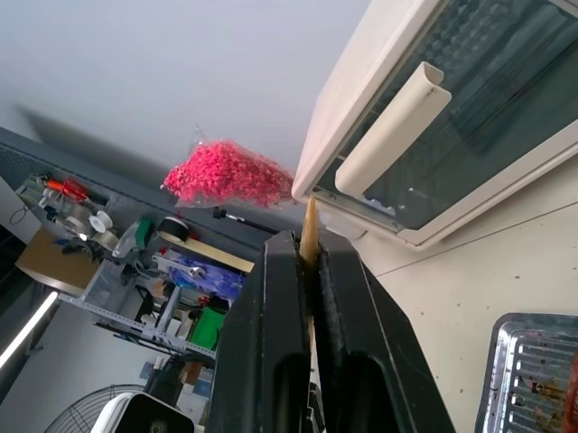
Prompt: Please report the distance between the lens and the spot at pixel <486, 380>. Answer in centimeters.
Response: 27.1 cm

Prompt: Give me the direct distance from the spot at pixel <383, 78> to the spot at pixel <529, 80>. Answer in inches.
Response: 4.3 in

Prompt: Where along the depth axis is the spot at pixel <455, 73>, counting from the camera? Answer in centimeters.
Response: 26.9 cm

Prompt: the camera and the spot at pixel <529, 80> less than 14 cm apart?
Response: no

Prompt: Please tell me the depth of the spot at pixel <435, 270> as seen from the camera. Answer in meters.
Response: 0.453 m

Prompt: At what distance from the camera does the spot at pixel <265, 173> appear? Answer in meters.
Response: 0.541 m

